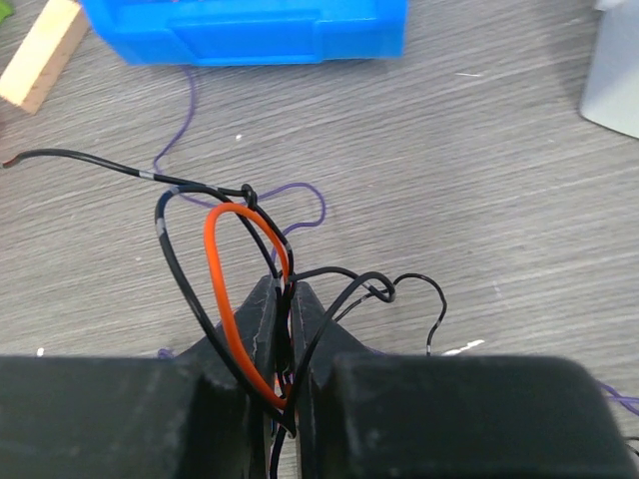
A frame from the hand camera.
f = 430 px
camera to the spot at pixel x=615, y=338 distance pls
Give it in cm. about 20.9 cm
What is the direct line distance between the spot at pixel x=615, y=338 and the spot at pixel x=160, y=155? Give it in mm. about 257 mm
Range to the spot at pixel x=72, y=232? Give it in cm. about 25.4 cm
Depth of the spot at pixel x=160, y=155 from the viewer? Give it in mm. about 254 mm
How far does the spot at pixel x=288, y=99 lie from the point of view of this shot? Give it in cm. about 24.9 cm
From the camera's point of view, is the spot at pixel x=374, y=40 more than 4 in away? yes
